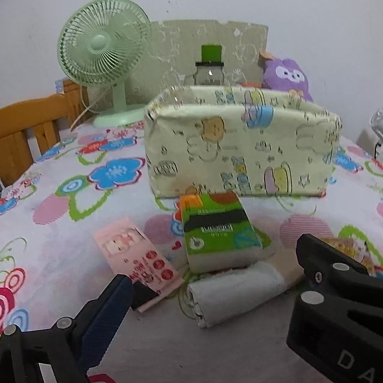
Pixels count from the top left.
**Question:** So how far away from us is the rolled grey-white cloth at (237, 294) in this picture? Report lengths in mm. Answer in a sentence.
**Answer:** Measured from the camera, the rolled grey-white cloth at (237, 294) is 125 millimetres away.

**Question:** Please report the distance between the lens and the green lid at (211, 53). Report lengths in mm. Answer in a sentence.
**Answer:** From the lens, the green lid at (211, 53) is about 476 millimetres away.

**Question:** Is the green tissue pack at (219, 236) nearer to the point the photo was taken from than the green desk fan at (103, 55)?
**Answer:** yep

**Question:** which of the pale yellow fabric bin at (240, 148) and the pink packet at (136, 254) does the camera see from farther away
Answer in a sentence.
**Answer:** Of the pair the pale yellow fabric bin at (240, 148) and the pink packet at (136, 254), the one farther out is the pale yellow fabric bin.

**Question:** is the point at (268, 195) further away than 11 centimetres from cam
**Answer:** yep

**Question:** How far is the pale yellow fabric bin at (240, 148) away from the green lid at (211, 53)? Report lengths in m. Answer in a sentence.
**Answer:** The 3D distance between the pale yellow fabric bin at (240, 148) and the green lid at (211, 53) comes to 0.41 metres.

